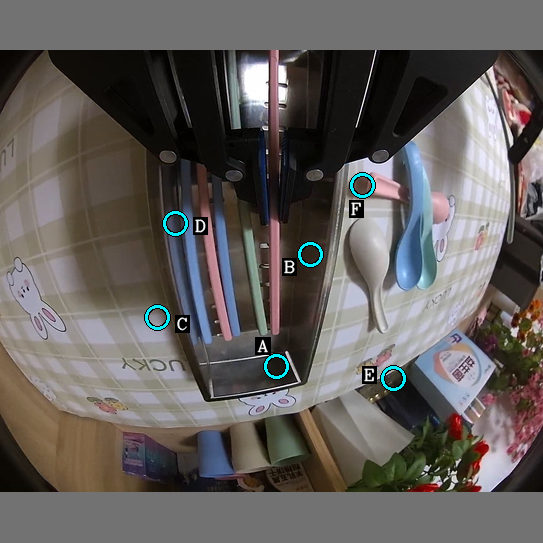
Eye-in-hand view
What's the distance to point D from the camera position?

around 10.4 centimeters

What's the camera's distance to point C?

around 14.7 centimeters

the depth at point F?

around 14.5 centimeters

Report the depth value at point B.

around 13.3 centimeters

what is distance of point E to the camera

around 45.2 centimeters

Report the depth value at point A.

around 18.9 centimeters

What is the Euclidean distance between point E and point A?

around 46.8 centimeters

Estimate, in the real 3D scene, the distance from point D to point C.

around 8.7 centimeters

